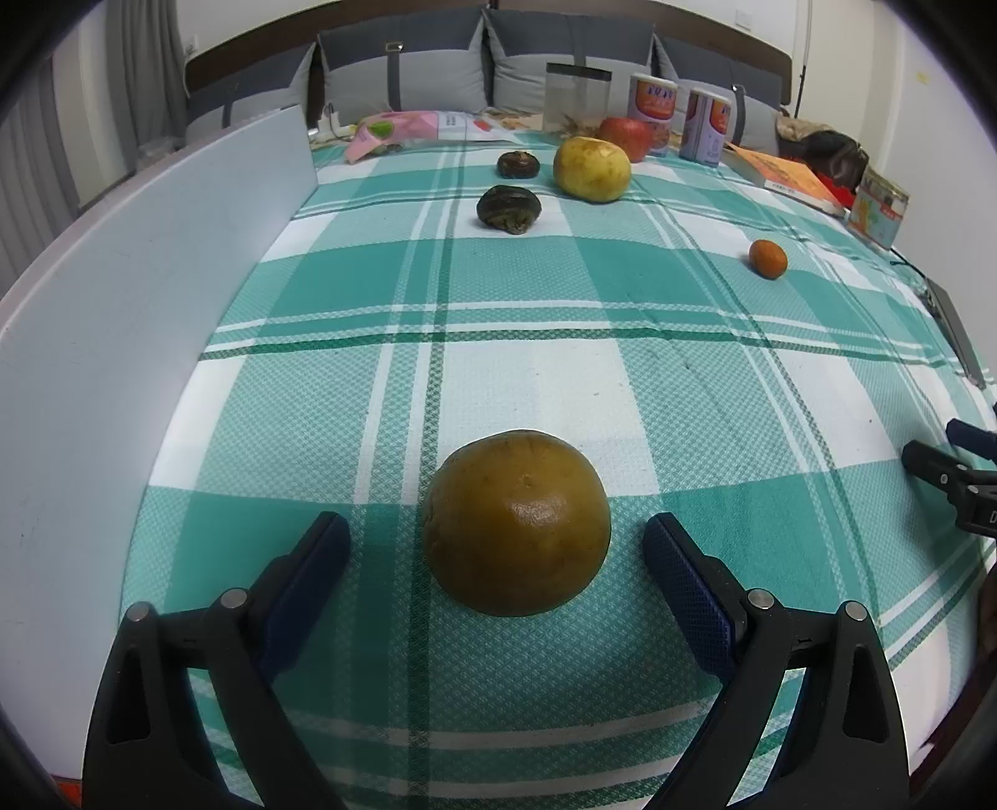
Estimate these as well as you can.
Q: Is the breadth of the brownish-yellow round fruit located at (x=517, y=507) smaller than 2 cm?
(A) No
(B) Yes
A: A
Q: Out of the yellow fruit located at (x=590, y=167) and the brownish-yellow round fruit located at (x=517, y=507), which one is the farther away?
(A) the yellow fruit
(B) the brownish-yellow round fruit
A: A
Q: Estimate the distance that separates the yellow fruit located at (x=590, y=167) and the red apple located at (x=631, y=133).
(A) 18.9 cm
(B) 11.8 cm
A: A
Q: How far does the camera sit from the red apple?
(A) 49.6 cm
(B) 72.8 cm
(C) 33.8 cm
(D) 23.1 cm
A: C
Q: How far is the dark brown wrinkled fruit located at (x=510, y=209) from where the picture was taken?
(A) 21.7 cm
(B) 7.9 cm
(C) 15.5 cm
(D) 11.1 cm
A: A
